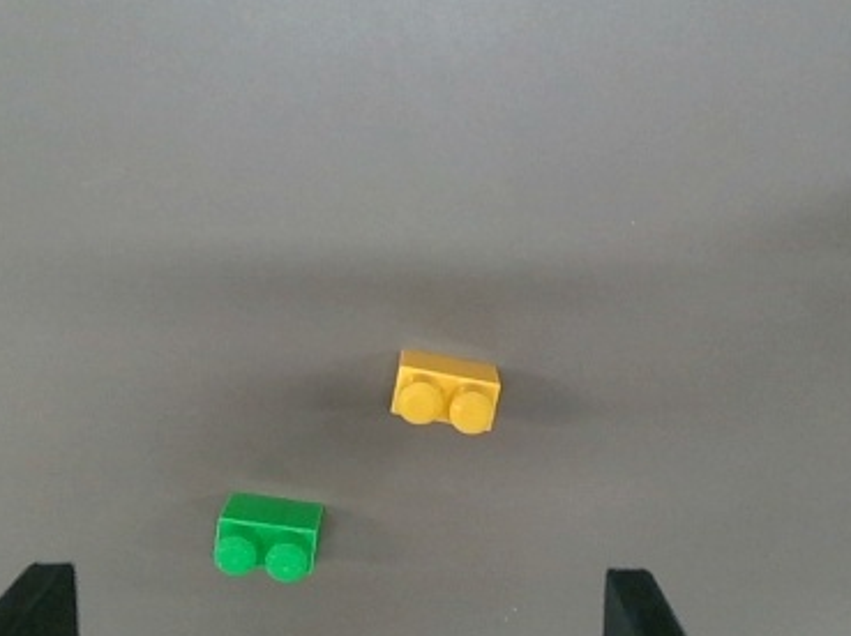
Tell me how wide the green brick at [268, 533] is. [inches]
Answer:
2.4 inches
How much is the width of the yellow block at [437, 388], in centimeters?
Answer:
3.9 centimeters
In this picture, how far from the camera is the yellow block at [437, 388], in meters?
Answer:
0.535 meters
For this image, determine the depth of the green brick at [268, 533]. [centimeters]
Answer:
55.5 centimeters
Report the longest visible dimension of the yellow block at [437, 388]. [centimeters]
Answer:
6.2 centimeters
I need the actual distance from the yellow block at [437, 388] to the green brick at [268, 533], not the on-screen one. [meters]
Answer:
0.141 meters
